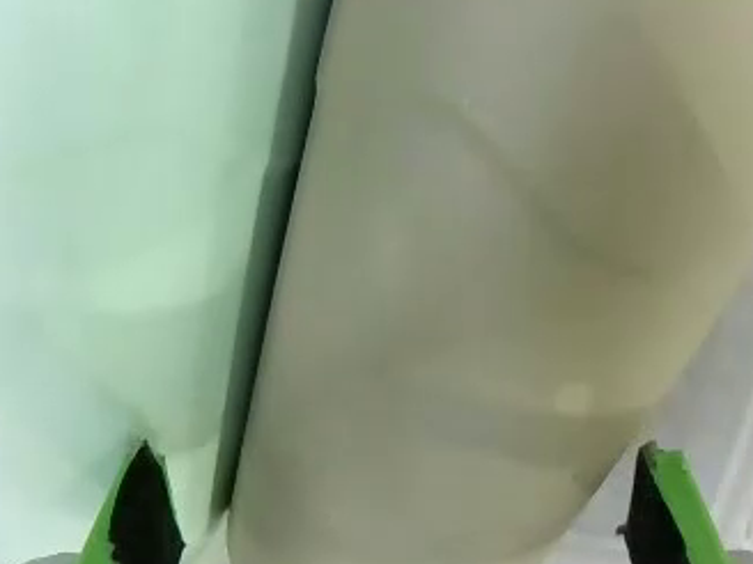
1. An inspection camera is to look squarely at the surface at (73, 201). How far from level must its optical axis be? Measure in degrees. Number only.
57
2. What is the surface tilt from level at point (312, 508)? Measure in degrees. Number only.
20
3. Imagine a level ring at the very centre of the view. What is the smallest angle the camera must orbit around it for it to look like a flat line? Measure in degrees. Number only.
67
